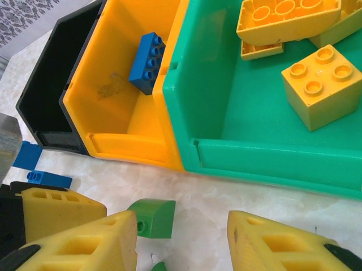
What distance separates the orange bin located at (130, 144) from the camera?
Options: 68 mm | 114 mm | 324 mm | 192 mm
192 mm
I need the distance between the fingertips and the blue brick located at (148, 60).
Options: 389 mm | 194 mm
194 mm
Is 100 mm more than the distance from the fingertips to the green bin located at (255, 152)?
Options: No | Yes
Yes
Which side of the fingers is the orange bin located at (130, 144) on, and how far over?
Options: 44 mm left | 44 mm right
44 mm left
